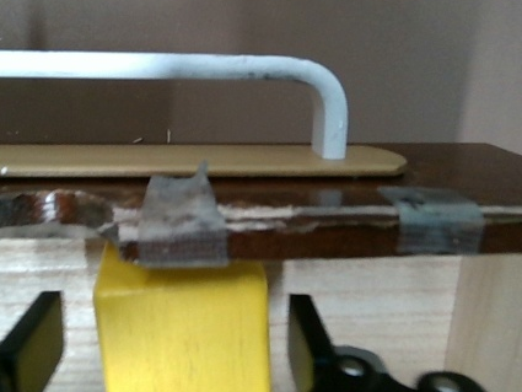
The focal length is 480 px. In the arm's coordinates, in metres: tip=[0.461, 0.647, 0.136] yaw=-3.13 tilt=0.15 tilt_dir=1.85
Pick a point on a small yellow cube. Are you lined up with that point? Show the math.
Small yellow cube: at (184, 344)
Where the gripper would land: (179, 313)
Offset right in the image ≈ 0.002 m
Offset up in the image ≈ 0.008 m (measured parallel to the ground, though from here the point appears below the landing spot)
Image right, in the arm's axes = (cos(yaw), sin(yaw)) = (cos(-3.13), sin(-3.13)) = (-1.000, -0.012)
Image up, in the arm's axes = (-sin(yaw), cos(yaw)) = (0.012, -1.000)
Move = offset right × image right + offset up × image up = 0.002 × (-1.000, -0.012) + 0.008 × (0.012, -1.000) = (-0.002, -0.008) m
Target = tip + move = (0.461, 0.647) + (-0.002, -0.008) = (0.459, 0.639) m
Distance to move = √((-0.002)² + (-0.008)²) = 0.008 m
Lined up (within 0.02 m)? 0.008 < 0.02, so yes
